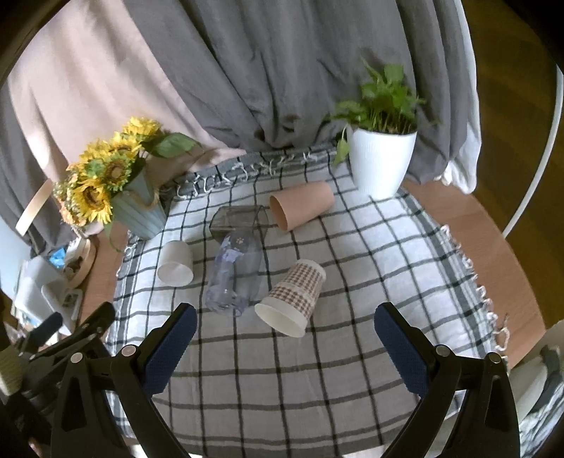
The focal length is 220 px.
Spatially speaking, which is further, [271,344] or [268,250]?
[268,250]

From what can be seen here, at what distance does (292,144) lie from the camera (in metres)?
0.53

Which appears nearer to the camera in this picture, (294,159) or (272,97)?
(272,97)

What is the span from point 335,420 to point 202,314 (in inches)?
10.15

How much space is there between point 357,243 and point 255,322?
0.706ft

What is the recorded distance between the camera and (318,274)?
29.1 centimetres

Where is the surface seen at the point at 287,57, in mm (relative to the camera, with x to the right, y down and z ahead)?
(4, -344, 296)

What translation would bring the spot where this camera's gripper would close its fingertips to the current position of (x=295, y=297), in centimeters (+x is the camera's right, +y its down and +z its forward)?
(1.2, 3.1, 12.8)

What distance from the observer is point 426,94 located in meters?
0.30

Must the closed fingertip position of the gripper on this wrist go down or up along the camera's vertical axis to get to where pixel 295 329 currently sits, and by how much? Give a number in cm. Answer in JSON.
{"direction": "down", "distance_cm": 7.5}

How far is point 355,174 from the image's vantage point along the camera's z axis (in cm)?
43.3

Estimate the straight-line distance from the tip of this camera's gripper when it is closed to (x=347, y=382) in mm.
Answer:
195

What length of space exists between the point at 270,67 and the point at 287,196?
0.30 m

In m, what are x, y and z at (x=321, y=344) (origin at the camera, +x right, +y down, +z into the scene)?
(0.050, 0.140, 0.272)

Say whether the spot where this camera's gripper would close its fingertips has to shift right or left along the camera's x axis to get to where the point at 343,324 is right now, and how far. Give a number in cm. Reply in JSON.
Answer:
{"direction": "right", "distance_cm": 8.2}

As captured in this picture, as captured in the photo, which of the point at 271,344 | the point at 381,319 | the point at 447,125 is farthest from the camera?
the point at 447,125

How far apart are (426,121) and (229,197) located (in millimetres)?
492

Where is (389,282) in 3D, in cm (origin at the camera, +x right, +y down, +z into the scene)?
(16.3, 6.2, 30.9)

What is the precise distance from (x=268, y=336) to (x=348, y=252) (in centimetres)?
18.9

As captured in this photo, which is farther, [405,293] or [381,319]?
[405,293]

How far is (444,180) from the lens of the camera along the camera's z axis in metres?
0.42

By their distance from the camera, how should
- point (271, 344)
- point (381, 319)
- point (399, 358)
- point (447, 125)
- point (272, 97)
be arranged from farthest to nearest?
point (272, 97) > point (447, 125) > point (271, 344) > point (381, 319) > point (399, 358)

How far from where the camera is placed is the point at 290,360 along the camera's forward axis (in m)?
0.26

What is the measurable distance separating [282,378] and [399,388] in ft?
0.53

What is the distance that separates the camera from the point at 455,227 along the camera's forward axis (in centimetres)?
35.0

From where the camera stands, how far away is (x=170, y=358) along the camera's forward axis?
0.07m

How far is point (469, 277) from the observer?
10.71 inches
